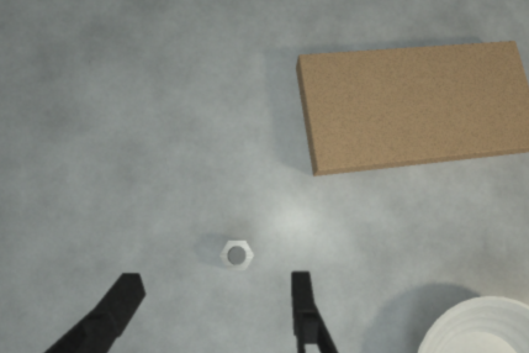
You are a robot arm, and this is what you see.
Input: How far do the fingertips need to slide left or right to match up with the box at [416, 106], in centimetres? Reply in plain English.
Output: Taken left-right from the claw, the box at [416, 106] is located 16.2 centimetres to the right.
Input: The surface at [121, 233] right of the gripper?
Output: nope
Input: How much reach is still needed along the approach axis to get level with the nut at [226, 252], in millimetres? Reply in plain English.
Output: The remaining forward travel before the fingers are even with the nut at [226, 252] is 96 millimetres.
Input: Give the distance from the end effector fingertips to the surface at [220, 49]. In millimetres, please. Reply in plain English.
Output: The distance separating the surface at [220, 49] from the fingertips is 254 millimetres.
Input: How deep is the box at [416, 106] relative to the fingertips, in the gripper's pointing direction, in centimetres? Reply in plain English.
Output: The along-axis distance from the fingertips to the box at [416, 106] works out to 18.5 centimetres.
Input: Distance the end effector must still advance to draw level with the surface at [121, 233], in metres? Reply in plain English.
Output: Moving straight along its axis, the tool tip reaches the level of the surface at [121, 233] after 0.110 metres.
